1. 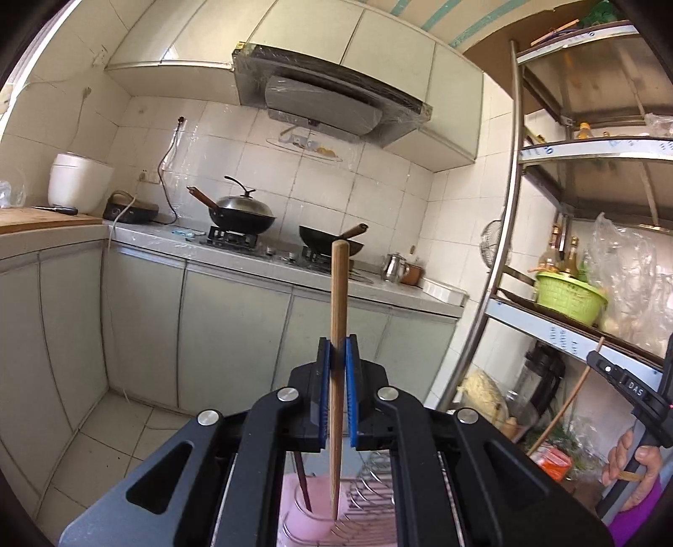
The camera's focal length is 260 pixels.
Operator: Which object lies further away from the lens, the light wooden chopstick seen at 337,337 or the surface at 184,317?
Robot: surface at 184,317
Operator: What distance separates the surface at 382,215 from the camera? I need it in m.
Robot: 1.52
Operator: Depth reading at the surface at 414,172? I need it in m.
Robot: 1.51
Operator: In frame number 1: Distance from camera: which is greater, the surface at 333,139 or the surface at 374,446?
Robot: surface at 333,139
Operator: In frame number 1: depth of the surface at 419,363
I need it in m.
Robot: 1.11
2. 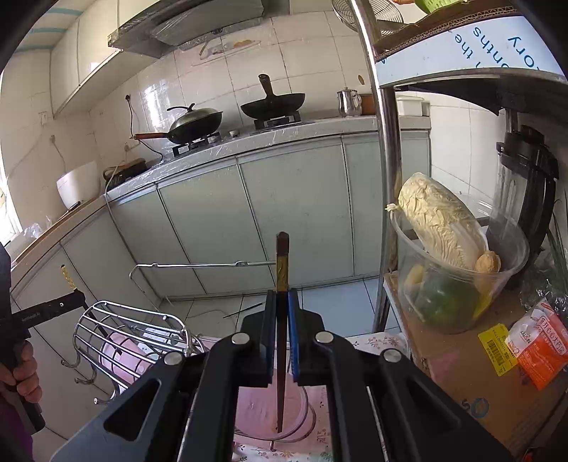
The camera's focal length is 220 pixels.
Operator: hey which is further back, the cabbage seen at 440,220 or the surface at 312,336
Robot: cabbage seen at 440,220
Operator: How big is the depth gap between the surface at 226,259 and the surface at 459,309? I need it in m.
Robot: 0.78
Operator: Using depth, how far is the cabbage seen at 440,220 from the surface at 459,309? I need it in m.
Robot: 0.13
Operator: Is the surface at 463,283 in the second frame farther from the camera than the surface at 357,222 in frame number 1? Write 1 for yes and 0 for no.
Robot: 0
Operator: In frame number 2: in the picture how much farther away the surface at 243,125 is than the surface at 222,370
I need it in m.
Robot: 1.12
